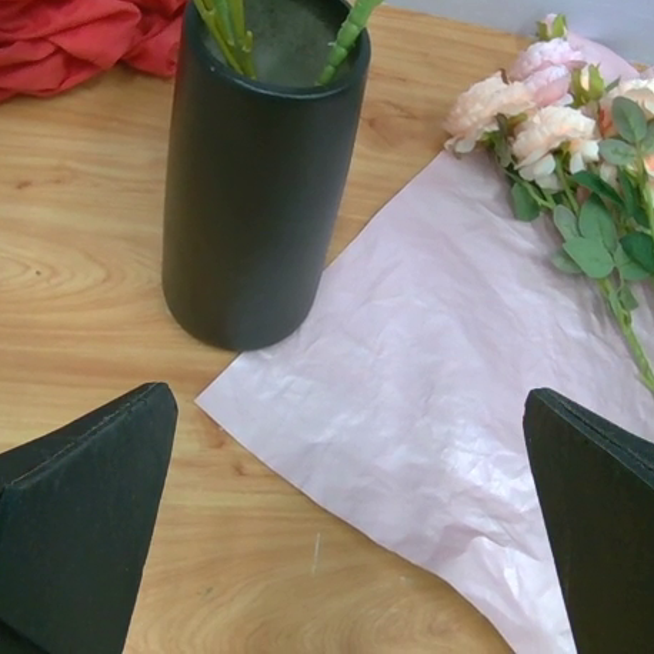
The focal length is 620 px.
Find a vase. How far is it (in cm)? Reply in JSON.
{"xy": [263, 132], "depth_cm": 23.1}
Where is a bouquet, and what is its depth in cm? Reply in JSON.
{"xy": [620, 150], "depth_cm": 47.9}
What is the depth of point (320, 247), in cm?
33.0
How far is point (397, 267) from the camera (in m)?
0.450
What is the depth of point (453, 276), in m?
0.458
